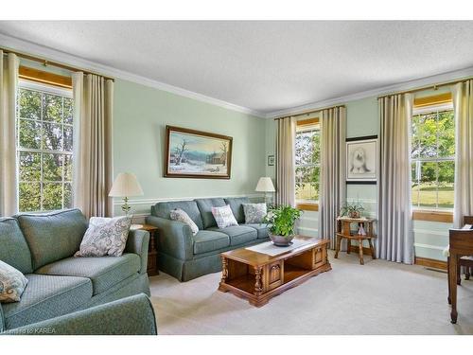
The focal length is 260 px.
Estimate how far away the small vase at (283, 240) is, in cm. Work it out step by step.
Edge pixels: (269, 236), (293, 237)
Physical size ≈ 28.8 cm
Size in pixels = √((293 - 269)² + (237 - 236)²) = 24 px
Distance from the camera = focal length · physical size / size in pixels = 260 · 28.8 / 24 = 312.0 cm
